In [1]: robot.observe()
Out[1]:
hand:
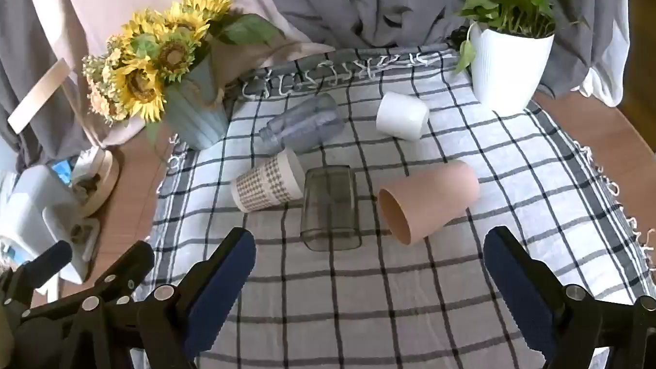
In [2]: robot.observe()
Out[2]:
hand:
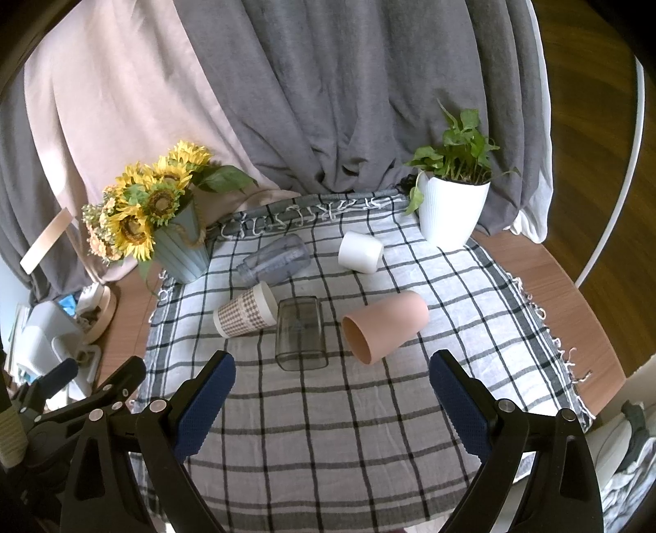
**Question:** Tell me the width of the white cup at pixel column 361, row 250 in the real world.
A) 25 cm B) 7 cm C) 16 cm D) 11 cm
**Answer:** B) 7 cm

